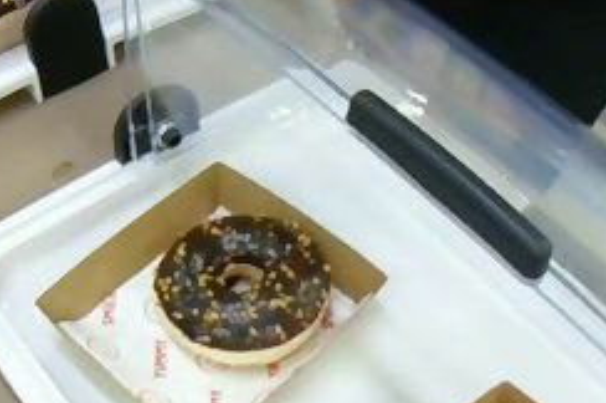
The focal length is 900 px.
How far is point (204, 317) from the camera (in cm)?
46.4
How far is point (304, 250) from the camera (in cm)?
49.0
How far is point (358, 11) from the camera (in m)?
0.376
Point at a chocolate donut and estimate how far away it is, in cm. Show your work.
Position in the image: (244, 282)
Endpoints: (155, 291), (329, 291)
Apparent span = 329 - 155 = 174 px
True span ≈ 9.3 cm
Depth = focal length * true span / apparent span = 900 * 9.3 / 174 = 48.1 cm
